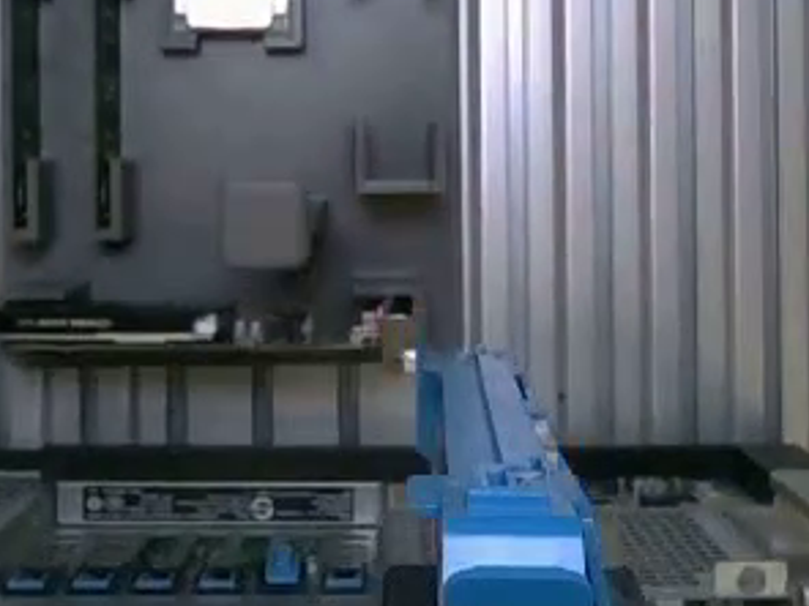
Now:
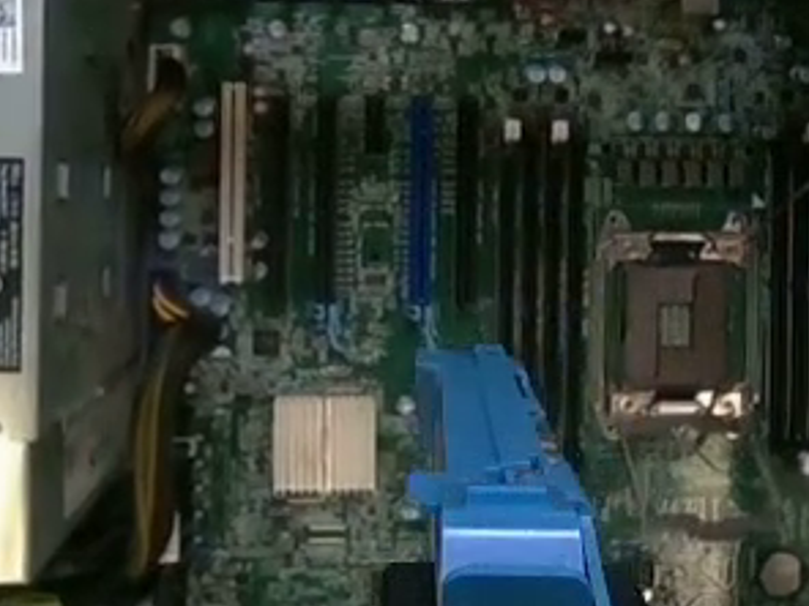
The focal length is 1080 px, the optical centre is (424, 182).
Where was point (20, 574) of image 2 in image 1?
out of view
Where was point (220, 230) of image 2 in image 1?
out of view
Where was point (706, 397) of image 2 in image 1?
out of view
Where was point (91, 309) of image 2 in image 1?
out of view
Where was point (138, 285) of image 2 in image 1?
out of view
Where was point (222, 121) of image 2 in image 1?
out of view
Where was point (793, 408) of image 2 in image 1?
out of view
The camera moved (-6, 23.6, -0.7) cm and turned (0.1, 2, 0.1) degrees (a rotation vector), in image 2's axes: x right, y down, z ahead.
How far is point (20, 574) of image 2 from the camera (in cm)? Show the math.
In image 1: out of view, so can't triangulate
Depth ≈ 32.0 cm
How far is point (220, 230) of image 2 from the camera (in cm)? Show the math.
In image 1: out of view, so can't triangulate
Depth ≈ 46.2 cm
